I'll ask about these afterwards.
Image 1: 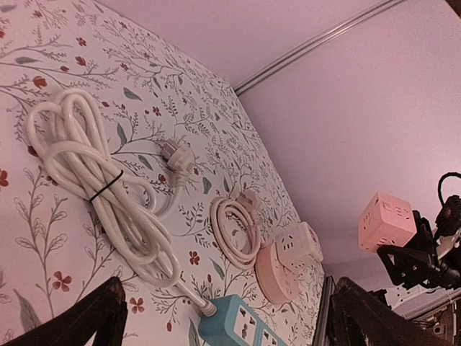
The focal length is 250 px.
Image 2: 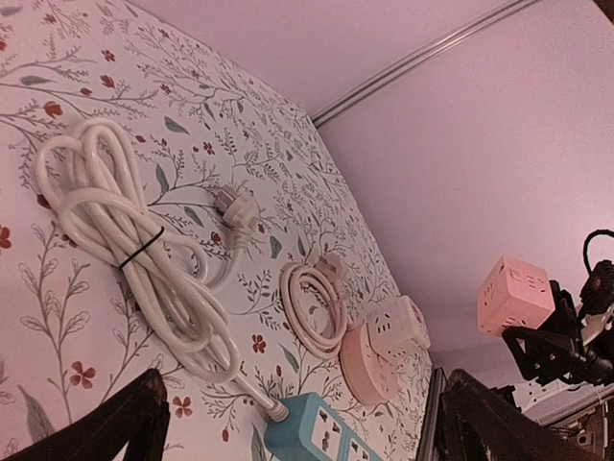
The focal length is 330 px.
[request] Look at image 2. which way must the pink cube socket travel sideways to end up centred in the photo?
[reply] left
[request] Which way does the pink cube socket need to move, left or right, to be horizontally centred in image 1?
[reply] left
